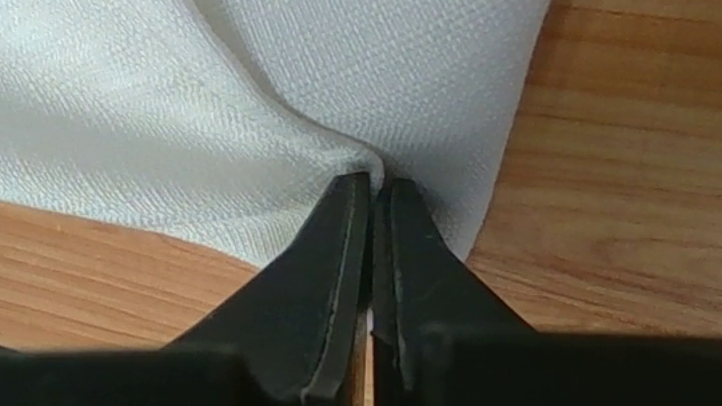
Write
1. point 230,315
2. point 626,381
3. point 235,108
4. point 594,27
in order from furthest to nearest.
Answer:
point 235,108 > point 594,27 > point 230,315 > point 626,381

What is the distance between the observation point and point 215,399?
0.038 m

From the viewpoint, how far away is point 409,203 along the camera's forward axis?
0.129 m

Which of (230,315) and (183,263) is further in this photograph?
(183,263)

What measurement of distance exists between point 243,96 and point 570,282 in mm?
64

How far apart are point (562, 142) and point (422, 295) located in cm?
5.3

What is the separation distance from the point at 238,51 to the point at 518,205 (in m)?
0.054

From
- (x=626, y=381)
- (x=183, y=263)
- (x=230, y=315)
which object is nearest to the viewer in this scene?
(x=626, y=381)

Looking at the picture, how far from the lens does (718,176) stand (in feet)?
0.422

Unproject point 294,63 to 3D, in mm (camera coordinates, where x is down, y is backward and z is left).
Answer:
(-23, -139, 11)

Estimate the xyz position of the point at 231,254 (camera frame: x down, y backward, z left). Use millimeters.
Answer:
(10, -170, 25)

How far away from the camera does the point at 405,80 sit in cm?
13.4

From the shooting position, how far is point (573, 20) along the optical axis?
0.124 metres

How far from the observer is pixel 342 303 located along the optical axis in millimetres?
92

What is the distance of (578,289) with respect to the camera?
15.0 centimetres

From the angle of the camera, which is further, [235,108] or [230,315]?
[235,108]

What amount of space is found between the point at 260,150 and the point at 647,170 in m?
0.064

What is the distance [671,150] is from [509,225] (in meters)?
0.031

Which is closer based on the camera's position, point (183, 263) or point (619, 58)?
point (619, 58)

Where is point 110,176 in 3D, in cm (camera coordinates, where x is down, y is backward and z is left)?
(-0.5, -16.3, 4.7)

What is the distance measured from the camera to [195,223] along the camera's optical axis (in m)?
0.163

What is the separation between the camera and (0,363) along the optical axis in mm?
35

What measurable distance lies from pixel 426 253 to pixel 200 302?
0.097 metres
